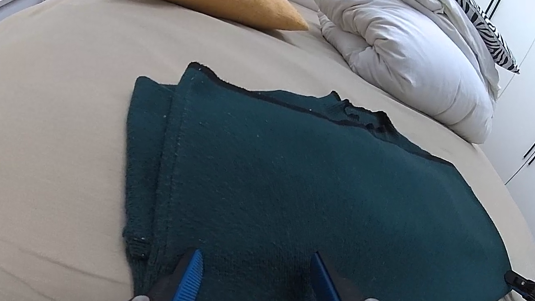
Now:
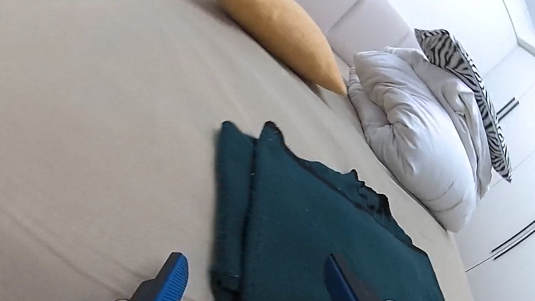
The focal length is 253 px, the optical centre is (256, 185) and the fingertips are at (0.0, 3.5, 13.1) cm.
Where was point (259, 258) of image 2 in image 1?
[176, 209]
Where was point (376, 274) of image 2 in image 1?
[383, 197]
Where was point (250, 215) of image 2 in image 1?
[161, 159]
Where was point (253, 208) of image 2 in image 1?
[164, 148]
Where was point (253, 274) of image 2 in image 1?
[165, 231]
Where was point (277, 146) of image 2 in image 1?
[206, 83]
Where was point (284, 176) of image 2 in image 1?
[217, 109]
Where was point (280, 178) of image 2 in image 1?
[210, 111]
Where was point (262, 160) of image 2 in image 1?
[182, 98]
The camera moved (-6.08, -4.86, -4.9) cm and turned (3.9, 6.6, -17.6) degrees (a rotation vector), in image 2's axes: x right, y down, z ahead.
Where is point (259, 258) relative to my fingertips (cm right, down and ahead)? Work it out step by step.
Same point in image 1: (176, 209)
Lens distortion: small
Corrected for the turn = (176, 209) rotated by (-3.9, -6.6, 17.6) degrees = (136, 196)
Shift in x = 136 - 259 = -123 px
Pixels from centre = 136 - 256 = -120 px
Depth = (focal length * move right - pixels from centre * move ahead) / shift = (253 * (-6.08) - (-120) * (-4.9)) / (-123) = (-1538.24 - 588) / (-123) = -2126.24 / (-123) = 17.3 cm
Right of the camera = (x - centre x) * depth / focal length = (259 - 256) * 17.3 / 253 = 0.2 cm
Down from the camera = (y - centre y) * depth / focal length = (258 - 185) * 17.3 / 253 = 5.0 cm
Offset = (right, down, depth) - fingertips = (0.2, 5.0, 17.3) - (0.0, 3.5, 13.1) = (0.2, 1.5, 4.2) cm
Would closing now pinch that exact spot? no
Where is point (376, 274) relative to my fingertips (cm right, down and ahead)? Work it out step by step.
Same point in image 1: (383, 197)
Lens distortion: too large to triangulate
Depth by eye ~ 26.1 cm
Right of the camera ~ 14.2 cm
Down from the camera ~ 10.5 cm
Offset = (right, down, depth) - fingertips = (14.2, 10.5, 26.1) - (0.0, 3.5, 13.1) = (14.2, 7.0, 13.0) cm
Would closing now pinch that exact spot? no
